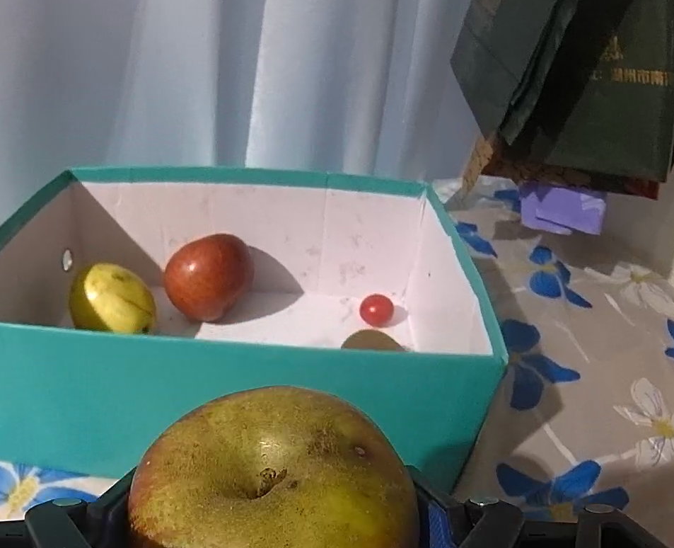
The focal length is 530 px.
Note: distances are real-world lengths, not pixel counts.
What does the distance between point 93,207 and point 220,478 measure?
1.141 feet

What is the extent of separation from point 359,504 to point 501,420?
27.0cm

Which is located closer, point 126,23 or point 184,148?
point 126,23

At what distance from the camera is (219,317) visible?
39.0 cm

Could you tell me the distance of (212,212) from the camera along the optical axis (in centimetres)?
40.0

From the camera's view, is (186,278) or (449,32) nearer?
(186,278)

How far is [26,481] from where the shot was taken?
0.248 meters

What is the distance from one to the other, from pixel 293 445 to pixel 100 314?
10.31 inches

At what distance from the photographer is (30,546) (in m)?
0.075

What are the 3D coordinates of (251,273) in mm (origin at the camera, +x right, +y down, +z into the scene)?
(-63, -1, 388)

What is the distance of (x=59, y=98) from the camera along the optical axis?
0.385 metres

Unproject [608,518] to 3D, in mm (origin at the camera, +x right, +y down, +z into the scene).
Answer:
(55, 45, 86)

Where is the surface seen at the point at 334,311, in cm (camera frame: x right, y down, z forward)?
(-0.2, 2.9, 42.3)

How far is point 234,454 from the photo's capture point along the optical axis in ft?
0.345

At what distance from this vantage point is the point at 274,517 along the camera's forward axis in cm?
9.2

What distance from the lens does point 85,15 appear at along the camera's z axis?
0.364m

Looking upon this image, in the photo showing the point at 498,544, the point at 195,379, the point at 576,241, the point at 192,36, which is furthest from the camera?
the point at 576,241

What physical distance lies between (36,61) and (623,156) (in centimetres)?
46.8

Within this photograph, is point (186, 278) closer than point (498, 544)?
No

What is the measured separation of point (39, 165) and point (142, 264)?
0.131 meters

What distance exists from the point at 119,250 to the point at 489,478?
0.328 meters

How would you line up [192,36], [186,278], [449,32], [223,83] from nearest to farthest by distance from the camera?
1. [186,278]
2. [192,36]
3. [223,83]
4. [449,32]

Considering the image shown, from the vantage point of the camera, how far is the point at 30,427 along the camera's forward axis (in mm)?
238
